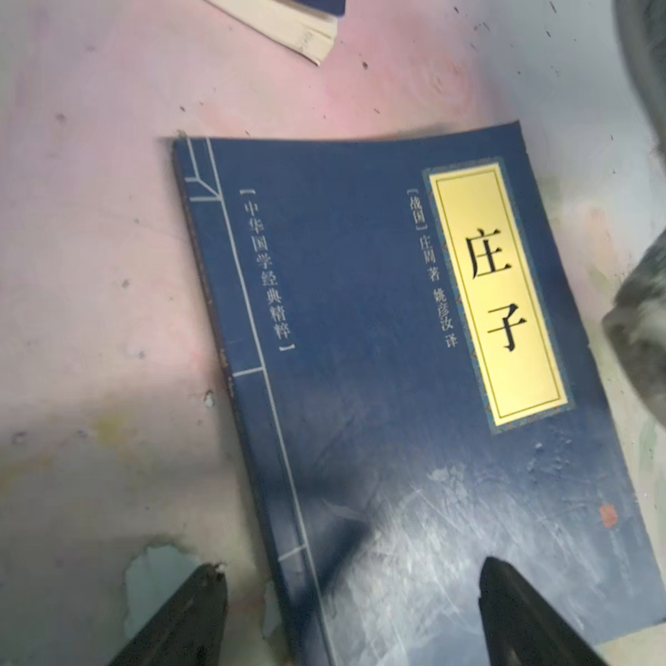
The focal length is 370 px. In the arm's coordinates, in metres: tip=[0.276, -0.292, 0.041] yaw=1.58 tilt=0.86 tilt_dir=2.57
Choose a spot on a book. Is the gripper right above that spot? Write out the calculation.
Book: pixel (425, 422)
Going straight down, the gripper lands at: (331, 556)
Offset right in the picture ≈ 0.032 m
Offset up in the picture ≈ 0.035 m
Picture right, in the arm's axes = (cos(yaw), sin(yaw)) = (cos(1.58), sin(1.58)) = (-0.009, 1.000)
Picture up, in the arm's axes = (-sin(yaw), cos(yaw)) = (-1.000, -0.009)
Move = offset right · picture right + offset up · picture up = 0.032 · (-0.009, 1.000) + 0.035 · (-1.000, -0.009) = (-0.035, 0.032) m
Goal = tip + move = (0.276, -0.292) + (-0.035, 0.032) = (0.241, -0.260) m
Length of the move = √((-0.035)² + 0.032²) = 0.047 m
Lined up (within 0.02 m)? 0.047 ≥ 0.02, so no
